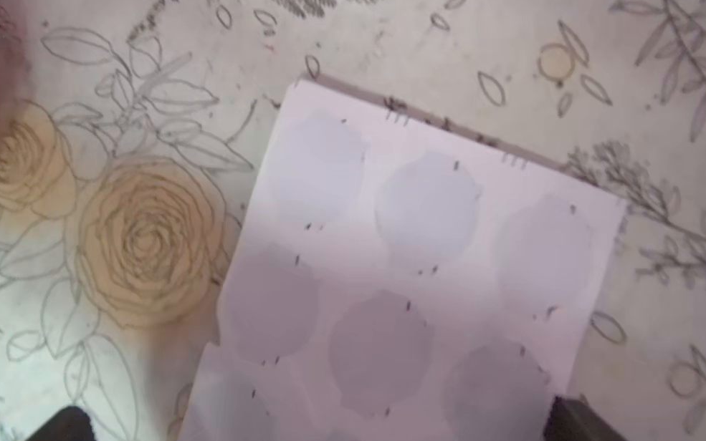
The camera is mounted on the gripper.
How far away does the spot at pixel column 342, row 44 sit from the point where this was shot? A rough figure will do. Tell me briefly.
109 mm from the camera.
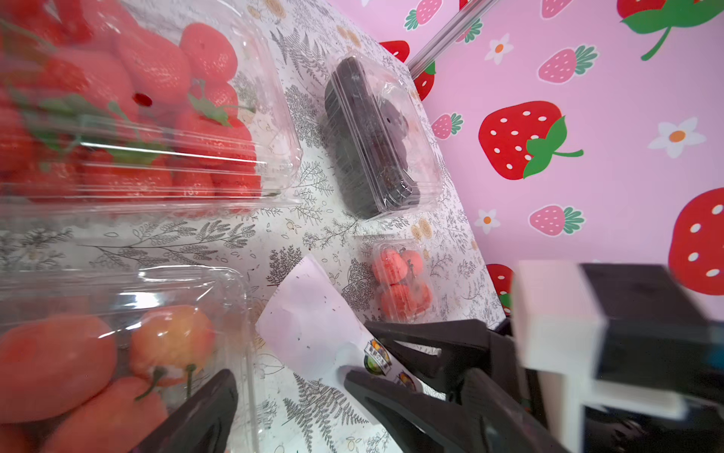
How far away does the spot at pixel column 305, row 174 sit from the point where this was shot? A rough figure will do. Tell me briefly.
300 mm from the camera.
